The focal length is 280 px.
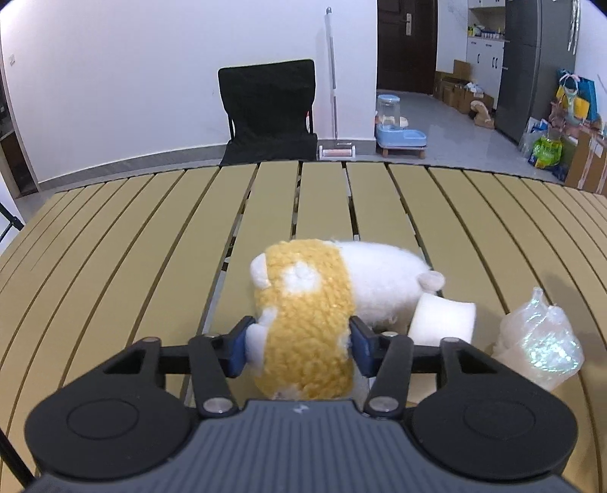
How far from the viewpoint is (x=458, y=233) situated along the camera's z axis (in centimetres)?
25.8

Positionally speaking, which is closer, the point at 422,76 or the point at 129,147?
the point at 129,147

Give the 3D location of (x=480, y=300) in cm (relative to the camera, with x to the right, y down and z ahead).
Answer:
(14.5, 3.8, 19.6)

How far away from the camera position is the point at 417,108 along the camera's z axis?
2.599 metres

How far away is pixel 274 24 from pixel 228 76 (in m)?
0.541

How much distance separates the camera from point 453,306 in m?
0.128

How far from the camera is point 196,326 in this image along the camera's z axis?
0.642 ft

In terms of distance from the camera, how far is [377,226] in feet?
0.893

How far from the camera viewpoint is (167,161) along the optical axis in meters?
1.627

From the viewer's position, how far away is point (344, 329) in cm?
13.4

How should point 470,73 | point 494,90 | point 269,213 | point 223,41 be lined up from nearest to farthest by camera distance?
point 269,213 → point 223,41 → point 494,90 → point 470,73

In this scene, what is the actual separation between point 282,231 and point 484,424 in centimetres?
24.5

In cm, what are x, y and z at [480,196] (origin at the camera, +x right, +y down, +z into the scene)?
(23.1, -7.5, 31.2)

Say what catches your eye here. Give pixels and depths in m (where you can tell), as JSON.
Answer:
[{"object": "blue pet feeder", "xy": [398, 128], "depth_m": 1.507}, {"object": "slatted tan table", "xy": [132, 247], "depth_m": 0.270}, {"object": "crumpled clear plastic wrapper", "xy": [538, 341]}, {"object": "black folding chair", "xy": [269, 110], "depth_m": 0.972}, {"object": "white foam-like block", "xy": [444, 322], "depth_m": 0.121}, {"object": "mop handle", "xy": [333, 76], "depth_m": 1.269}]

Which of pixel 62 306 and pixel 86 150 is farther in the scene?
pixel 86 150

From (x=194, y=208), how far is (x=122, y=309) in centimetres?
15.6

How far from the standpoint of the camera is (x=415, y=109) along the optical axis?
8.371 feet

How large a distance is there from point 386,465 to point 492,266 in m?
0.245
